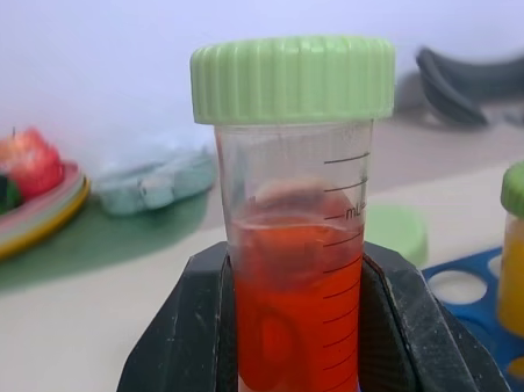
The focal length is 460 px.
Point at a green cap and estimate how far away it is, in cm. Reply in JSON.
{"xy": [293, 80], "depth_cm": 6.4}
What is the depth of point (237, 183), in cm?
7.6
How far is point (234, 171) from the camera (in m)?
0.08
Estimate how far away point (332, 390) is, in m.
0.08
